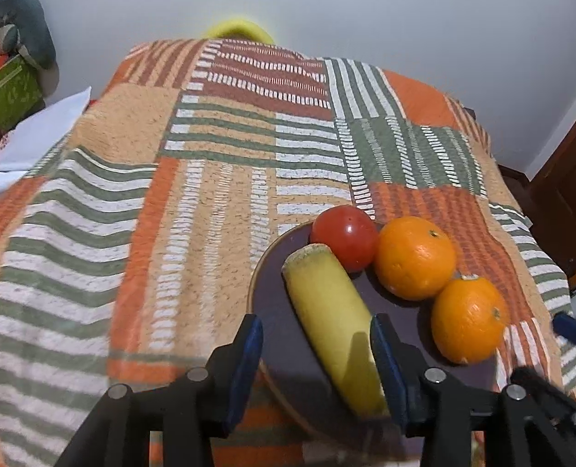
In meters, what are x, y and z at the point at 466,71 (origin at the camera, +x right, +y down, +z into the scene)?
(0.852, -0.831, 1.022)

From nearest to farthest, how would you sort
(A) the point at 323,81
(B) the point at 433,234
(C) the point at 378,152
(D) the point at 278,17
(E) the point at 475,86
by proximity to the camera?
(B) the point at 433,234 < (C) the point at 378,152 < (A) the point at 323,81 < (D) the point at 278,17 < (E) the point at 475,86

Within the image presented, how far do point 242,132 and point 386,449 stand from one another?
0.31 m

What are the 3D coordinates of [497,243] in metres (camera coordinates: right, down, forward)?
(0.246, 0.009, 0.267)

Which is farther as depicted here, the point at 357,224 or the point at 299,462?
the point at 357,224

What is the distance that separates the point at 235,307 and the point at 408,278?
118 millimetres

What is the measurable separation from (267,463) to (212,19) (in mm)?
1249

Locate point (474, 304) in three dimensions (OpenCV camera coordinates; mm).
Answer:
(120, 45, 149)

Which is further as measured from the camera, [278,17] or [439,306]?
[278,17]

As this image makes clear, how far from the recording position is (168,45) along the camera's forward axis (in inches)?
13.65

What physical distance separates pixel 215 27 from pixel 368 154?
991 mm

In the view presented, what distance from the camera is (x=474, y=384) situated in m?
0.15

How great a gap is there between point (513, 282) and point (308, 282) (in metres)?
0.24

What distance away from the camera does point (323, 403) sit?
129 millimetres

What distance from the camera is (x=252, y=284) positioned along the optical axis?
16.7 centimetres

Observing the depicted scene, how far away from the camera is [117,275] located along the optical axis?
0.553 feet

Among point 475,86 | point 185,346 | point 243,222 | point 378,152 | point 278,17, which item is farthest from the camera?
point 475,86

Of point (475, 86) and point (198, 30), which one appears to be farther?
point (475, 86)

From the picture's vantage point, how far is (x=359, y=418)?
4.88 inches

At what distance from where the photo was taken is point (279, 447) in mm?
124

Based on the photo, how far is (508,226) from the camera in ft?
0.98

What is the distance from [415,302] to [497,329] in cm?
7.2

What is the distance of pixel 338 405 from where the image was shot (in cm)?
13.0
